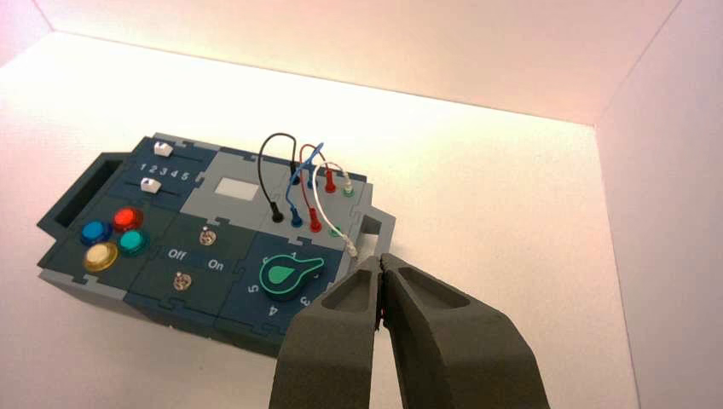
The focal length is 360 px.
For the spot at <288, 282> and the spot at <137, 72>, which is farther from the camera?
the spot at <137, 72>
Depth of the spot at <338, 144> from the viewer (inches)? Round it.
~23 inches
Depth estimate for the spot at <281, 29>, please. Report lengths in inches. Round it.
~25 inches
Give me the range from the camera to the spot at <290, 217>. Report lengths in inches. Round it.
~16 inches
